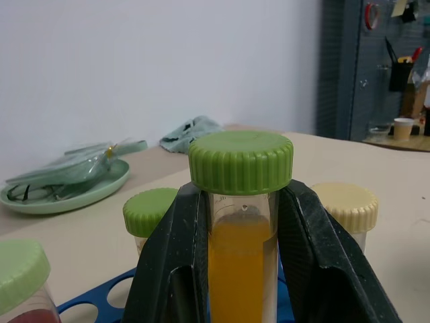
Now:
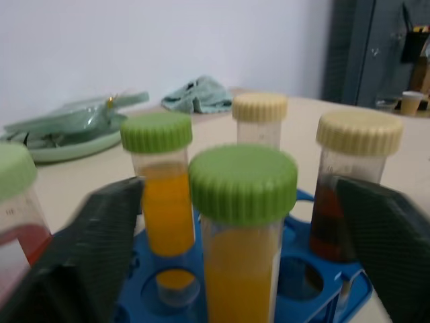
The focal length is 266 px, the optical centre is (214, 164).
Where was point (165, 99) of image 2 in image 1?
[163, 140]
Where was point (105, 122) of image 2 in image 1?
[105, 170]
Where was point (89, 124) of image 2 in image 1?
[89, 173]
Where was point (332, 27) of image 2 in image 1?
[320, 61]
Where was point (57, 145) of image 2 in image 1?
[58, 197]
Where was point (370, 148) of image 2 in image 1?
[354, 230]
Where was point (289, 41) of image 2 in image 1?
[280, 77]
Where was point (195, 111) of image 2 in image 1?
hidden
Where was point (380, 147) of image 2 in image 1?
[364, 229]
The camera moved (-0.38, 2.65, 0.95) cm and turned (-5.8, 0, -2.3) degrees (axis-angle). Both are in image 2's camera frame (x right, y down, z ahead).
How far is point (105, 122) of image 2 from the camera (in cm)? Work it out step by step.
In image 1: (105, 170)
Lens distortion: small
With the camera's turn undone = (105, 170) rotated by (5.8, 0, 2.3) degrees = (105, 139)
Parallax in y = 139 - 122 = 17 px
Pixels from centre = 139 - 164 = -25 px
Depth = (focal length * move down - pixels from centre * move ahead) / parallax = (266 * 2.65 - (-25) * 0.95) / 17 = (704.9 - (-23.75)) / 17 = 728.65 / 17 = 42.9 cm
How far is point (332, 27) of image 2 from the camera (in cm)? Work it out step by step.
In image 1: (320, 61)
Lens distortion: small
With the camera's turn undone = (320, 61) rotated by (5.8, 0, 2.3) degrees = (330, 33)
Parallax in y = 33 - 27 = 6 px, too small to triangulate
Estimated depth ~ 101.9 cm
